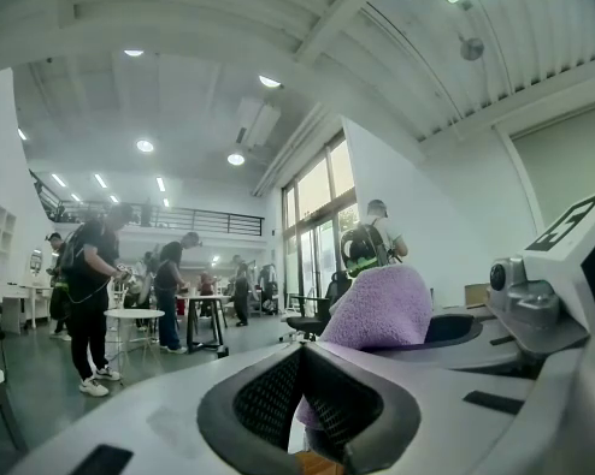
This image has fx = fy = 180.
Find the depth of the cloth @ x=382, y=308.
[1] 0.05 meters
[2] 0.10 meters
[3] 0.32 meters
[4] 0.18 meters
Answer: 2
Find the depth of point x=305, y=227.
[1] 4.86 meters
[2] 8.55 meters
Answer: 1
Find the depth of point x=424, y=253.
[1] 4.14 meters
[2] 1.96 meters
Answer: 2
